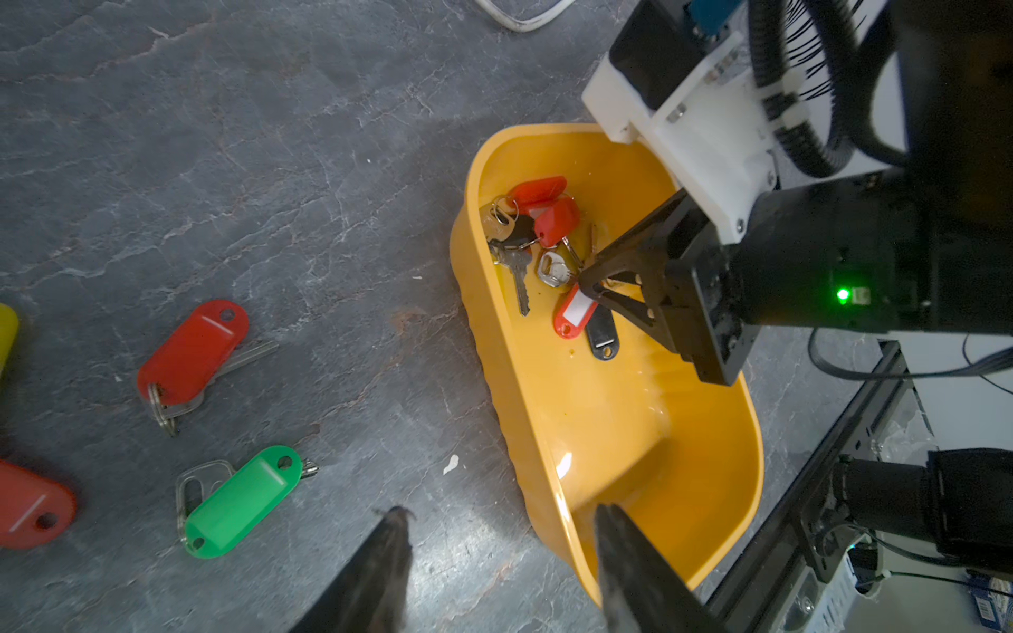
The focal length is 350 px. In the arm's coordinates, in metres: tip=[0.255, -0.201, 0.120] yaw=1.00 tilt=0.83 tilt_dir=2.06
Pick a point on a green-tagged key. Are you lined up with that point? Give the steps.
Green-tagged key: pixel (230, 512)
Going straight down, the gripper lands at: (405, 464)
Gap right in the picture ≈ -0.075 m
Gap up in the picture ≈ -0.013 m
Picture right, in the arm's axes = (cos(yaw), sin(yaw)) = (cos(1.00), sin(1.00)) = (0.540, 0.841)
Picture up, in the arm's axes = (-sin(yaw), cos(yaw)) = (-0.841, 0.540)
Move = gap right × picture right + gap up × picture up = -0.075 × (0.540, 0.841) + (-0.013) × (-0.841, 0.540) = (-0.030, -0.070) m
Target = tip + move = (0.255, -0.201) + (-0.030, -0.070) = (0.225, -0.271) m
Length of the move = √((-0.030)² + (-0.070)²) = 0.076 m
Lined up (within 0.02 m)? 0.076 ≥ 0.02, so no
